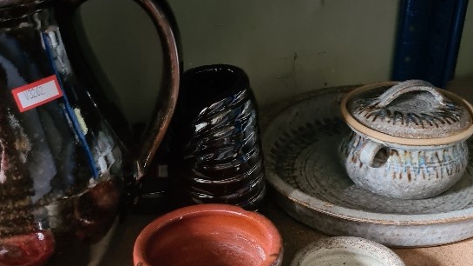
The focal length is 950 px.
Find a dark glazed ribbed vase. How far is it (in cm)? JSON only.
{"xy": [216, 141], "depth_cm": 82.4}
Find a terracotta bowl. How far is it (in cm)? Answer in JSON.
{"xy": [207, 262], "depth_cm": 81.3}
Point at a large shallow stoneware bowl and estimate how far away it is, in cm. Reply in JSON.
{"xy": [379, 214], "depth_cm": 87.1}
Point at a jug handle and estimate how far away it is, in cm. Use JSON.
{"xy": [165, 31], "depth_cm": 74.7}
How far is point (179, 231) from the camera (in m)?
0.80
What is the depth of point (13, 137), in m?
0.69
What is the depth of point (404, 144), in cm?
87.5
